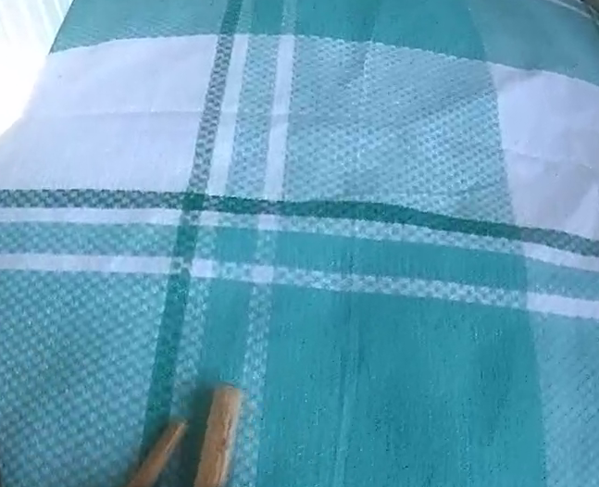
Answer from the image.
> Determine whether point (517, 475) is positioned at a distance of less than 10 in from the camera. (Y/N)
Y
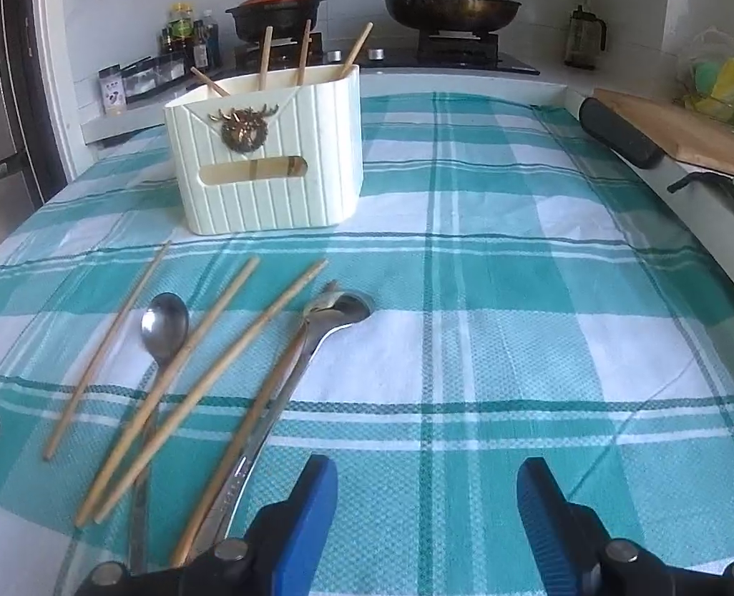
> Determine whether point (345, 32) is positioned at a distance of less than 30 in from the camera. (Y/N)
N
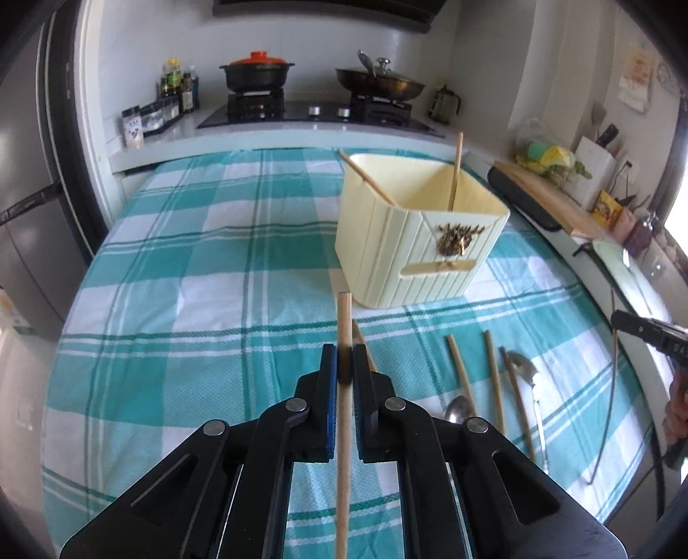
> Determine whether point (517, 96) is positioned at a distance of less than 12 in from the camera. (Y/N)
N
